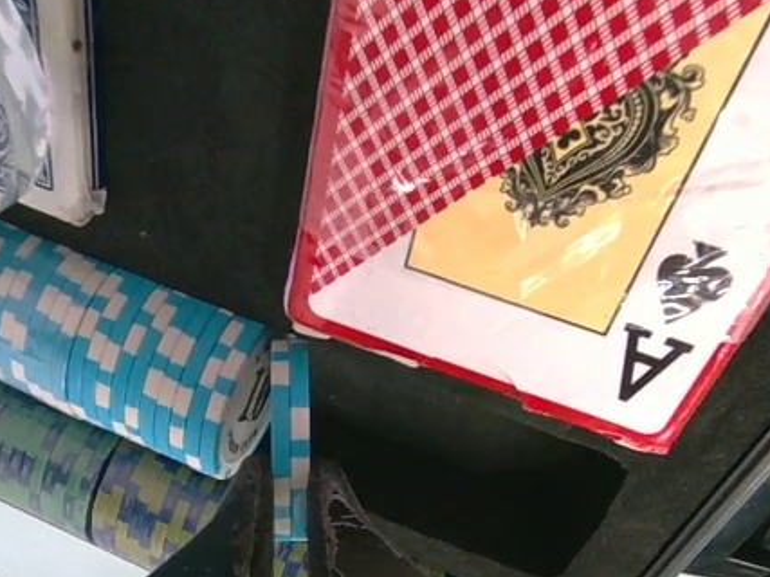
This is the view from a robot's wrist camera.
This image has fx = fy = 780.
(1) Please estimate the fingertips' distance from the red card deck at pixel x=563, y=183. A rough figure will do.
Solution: Estimated at 7 cm.
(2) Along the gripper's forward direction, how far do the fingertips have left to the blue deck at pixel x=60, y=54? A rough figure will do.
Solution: The blue deck at pixel x=60, y=54: 4 cm.
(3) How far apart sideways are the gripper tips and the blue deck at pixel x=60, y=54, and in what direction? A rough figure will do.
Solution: About 4 cm left.
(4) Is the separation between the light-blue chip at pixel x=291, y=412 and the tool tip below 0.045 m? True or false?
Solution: True
